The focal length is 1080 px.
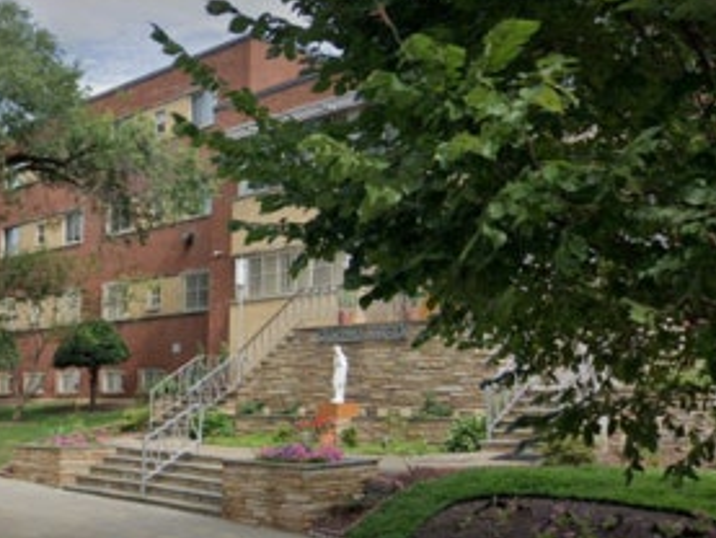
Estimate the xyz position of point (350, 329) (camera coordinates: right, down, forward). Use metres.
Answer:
(-0.18, 1.30, 23.14)

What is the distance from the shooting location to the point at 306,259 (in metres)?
4.91

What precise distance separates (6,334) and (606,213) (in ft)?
70.9

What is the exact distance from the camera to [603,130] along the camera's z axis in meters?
5.34

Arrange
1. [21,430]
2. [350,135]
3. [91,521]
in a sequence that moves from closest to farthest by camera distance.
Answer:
[350,135]
[91,521]
[21,430]

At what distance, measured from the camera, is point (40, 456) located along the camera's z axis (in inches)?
702

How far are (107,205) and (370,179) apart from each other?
2046cm

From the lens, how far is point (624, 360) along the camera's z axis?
5.50 metres

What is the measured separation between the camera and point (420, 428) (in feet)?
61.3

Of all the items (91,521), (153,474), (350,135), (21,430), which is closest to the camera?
(350,135)

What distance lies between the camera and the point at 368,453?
16910mm

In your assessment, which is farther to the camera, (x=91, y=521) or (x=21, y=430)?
(x=21, y=430)

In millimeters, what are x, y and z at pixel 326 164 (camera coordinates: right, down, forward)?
(-118, -392, 4036)

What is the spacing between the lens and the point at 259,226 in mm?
5047

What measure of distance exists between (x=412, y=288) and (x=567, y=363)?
1.80 meters

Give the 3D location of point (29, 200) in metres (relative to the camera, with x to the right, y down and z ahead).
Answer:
(-12.50, -2.61, 40.49)

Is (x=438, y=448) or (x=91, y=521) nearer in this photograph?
(x=91, y=521)

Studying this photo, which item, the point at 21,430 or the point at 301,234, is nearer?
the point at 301,234

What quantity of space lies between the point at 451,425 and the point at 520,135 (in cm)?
1454

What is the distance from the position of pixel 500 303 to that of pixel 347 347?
1909cm

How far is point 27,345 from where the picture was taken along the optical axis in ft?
126

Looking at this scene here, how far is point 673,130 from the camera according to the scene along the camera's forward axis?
4.76 m

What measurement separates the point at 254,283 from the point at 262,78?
608cm
